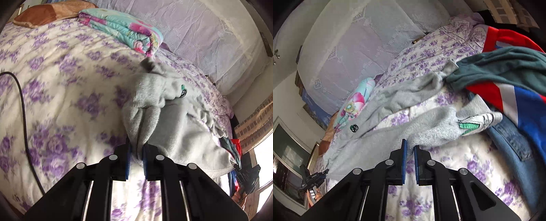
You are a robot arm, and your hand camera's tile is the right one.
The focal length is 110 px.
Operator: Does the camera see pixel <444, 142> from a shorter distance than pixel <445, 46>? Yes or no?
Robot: Yes.
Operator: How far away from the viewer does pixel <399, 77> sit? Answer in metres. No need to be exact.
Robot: 0.61 metres.
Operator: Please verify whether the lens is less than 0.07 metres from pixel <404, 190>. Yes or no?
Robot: No.
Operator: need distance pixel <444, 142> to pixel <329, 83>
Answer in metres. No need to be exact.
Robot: 1.23 metres.
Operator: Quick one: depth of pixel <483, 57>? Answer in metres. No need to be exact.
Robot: 0.17 metres.
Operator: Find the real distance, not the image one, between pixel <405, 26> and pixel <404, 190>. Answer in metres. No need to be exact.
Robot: 0.81 metres.
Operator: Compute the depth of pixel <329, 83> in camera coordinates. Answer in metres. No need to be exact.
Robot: 0.85 metres.
